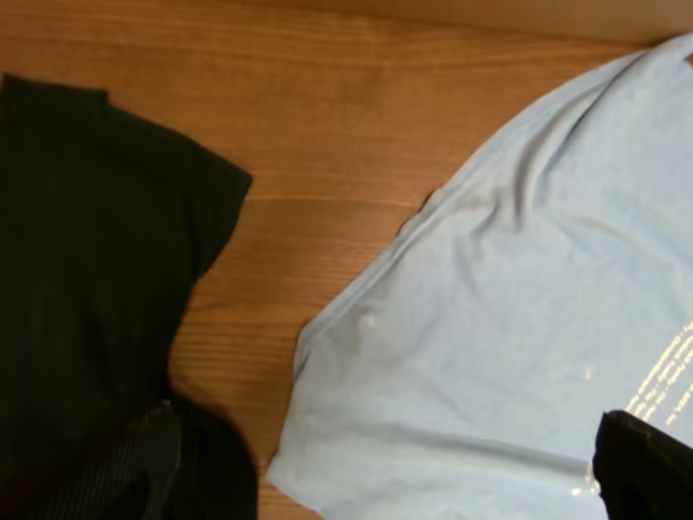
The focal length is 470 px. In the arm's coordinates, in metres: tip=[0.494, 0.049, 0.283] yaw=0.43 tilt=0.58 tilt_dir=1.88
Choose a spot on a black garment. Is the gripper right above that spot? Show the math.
Black garment: at (110, 201)
Going straight down, the gripper lands at: (358, 343)
Gap right in the image ~ -0.198 m
Gap up in the image ~ 0.108 m
Image right, in the arm's axes = (cos(yaw), sin(yaw)) = (cos(0.43), sin(0.43)) = (0.909, 0.417)
Image up, in the arm's axes = (-sin(yaw), cos(yaw)) = (-0.417, 0.909)
Move = gap right * image right + gap up * image up = -0.198 * (0.909, 0.417) + 0.108 * (-0.417, 0.909) = (-0.225, 0.016) m
Target = tip + move = (0.494, 0.049) + (-0.225, 0.016) = (0.269, 0.065) m
Distance to move = sqrt((-0.225)**2 + 0.016**2) = 0.226 m
Lined up (within 0.02 m)? 0.226 >= 0.02, so no
